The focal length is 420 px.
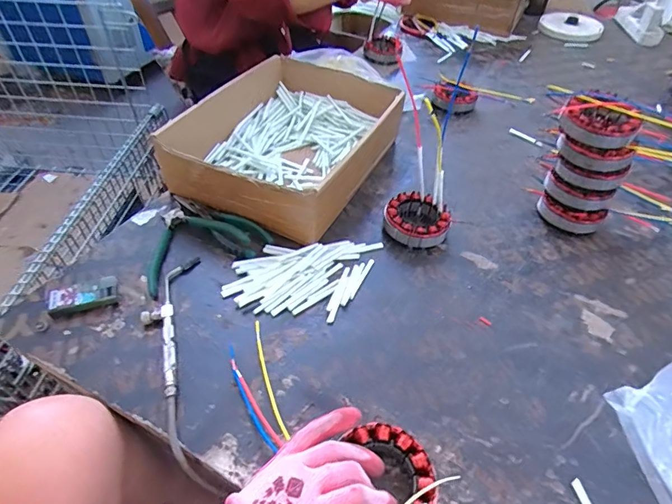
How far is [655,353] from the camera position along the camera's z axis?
454 mm

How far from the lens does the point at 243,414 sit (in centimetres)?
38.5

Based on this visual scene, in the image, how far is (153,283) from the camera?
484mm

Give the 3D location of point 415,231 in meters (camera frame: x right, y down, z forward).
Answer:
(0.101, -0.027, 0.533)

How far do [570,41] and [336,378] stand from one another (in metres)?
1.074

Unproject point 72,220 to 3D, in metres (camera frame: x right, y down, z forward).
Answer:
(-0.527, -0.063, 0.843)

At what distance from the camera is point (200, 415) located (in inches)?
15.21

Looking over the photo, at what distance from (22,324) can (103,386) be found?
12.5 centimetres

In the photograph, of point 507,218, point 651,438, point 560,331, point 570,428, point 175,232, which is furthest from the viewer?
point 507,218

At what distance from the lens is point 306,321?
0.463m

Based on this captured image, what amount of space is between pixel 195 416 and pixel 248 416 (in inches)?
1.91

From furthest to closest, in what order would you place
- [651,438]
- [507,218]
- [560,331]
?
[507,218]
[560,331]
[651,438]

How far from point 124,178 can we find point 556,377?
3.191 ft

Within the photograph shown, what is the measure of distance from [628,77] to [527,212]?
0.593 m

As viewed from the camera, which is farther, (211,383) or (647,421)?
(211,383)

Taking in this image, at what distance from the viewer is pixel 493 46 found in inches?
40.46

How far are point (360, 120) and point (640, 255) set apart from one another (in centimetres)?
45.1

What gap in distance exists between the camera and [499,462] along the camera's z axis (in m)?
0.371

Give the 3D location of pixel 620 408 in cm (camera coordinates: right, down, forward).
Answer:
(22.8, 12.6, 33.9)

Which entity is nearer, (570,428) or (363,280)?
(570,428)

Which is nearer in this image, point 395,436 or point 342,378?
point 395,436

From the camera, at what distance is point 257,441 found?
0.374 metres

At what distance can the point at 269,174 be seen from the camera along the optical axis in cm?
61.7
